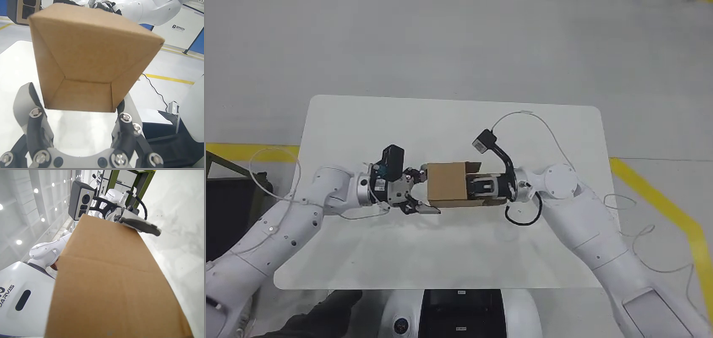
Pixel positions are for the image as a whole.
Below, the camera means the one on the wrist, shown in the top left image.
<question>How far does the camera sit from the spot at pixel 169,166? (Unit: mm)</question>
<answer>562</answer>
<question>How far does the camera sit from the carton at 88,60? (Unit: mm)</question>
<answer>68</answer>
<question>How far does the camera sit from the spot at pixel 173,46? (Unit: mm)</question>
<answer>3566</answer>
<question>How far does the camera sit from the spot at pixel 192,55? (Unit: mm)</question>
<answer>3554</answer>
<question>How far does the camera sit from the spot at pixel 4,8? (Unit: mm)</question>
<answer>2159</answer>
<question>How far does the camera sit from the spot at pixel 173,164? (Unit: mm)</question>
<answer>561</answer>
